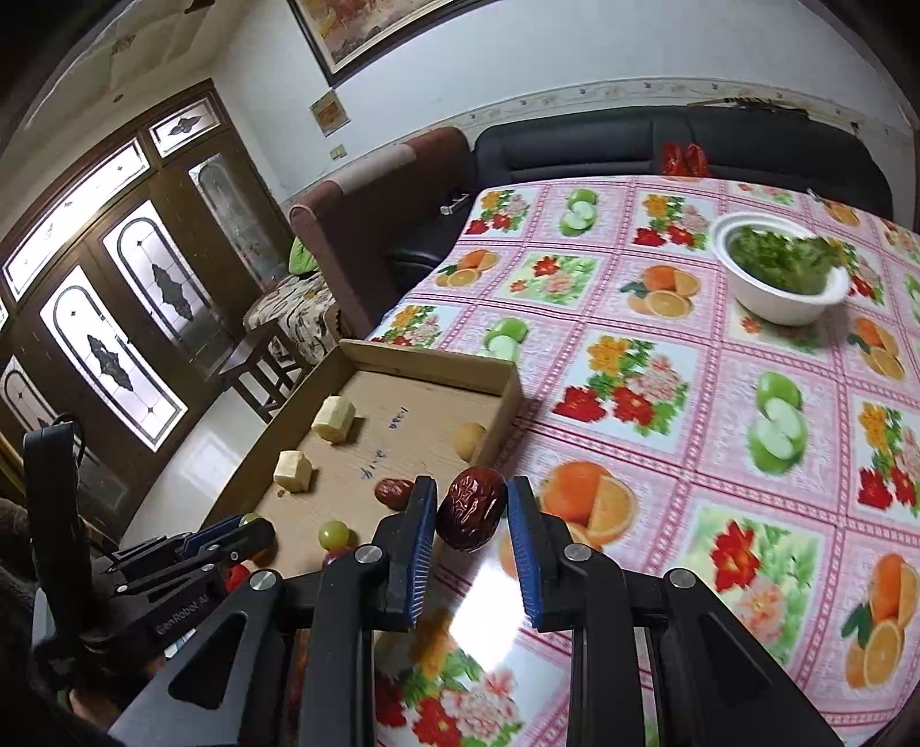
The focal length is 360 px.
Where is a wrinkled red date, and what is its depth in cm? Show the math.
Position in the image: (472, 508)
Edges: (445, 496), (498, 520)
Apparent size = √((498 − 445)² + (520 − 496)²) = 58 px
Actual size ≈ 2.0 cm
Depth = focal length × actual size ÷ apparent size = 360 × 2.0 ÷ 58 = 12.4 cm
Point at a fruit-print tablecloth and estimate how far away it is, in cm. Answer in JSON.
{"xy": [690, 402], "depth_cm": 21.6}
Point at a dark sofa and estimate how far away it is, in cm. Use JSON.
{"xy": [632, 143], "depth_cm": 95.8}
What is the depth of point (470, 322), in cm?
36.2
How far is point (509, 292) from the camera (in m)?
0.37
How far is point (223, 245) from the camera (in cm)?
226.2
